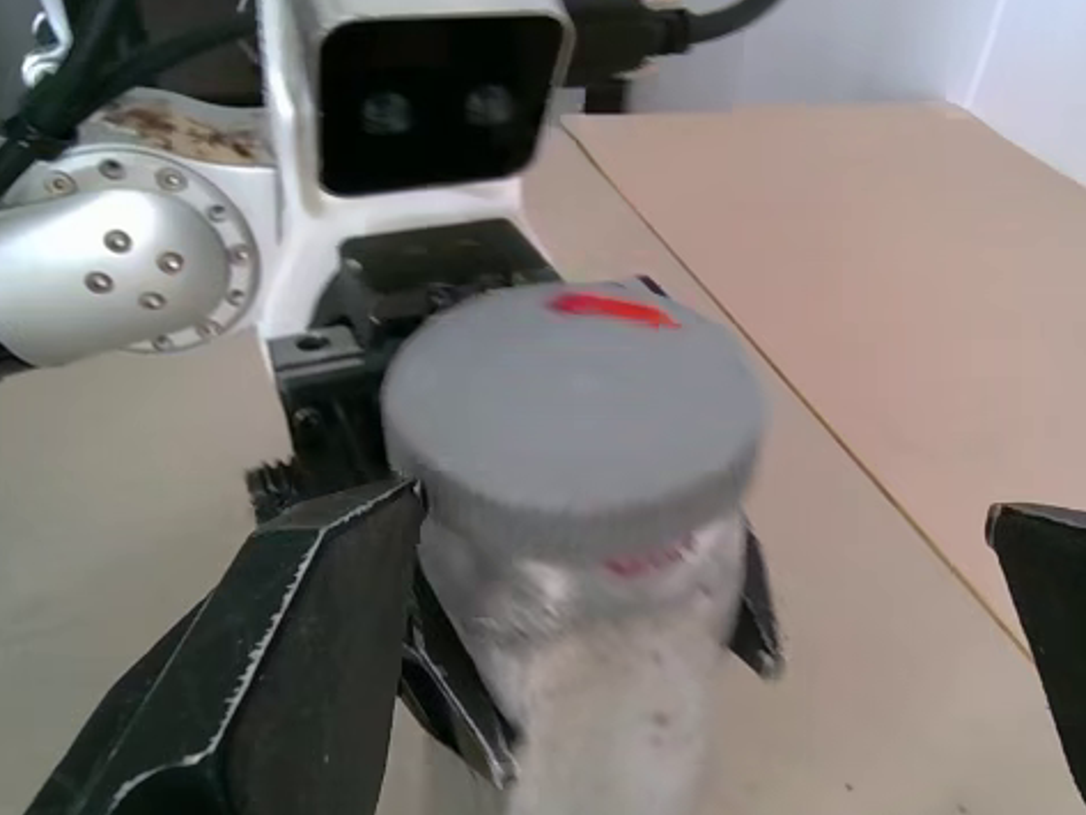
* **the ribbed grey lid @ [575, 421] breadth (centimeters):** 4.8
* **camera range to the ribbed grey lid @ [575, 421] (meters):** 0.112
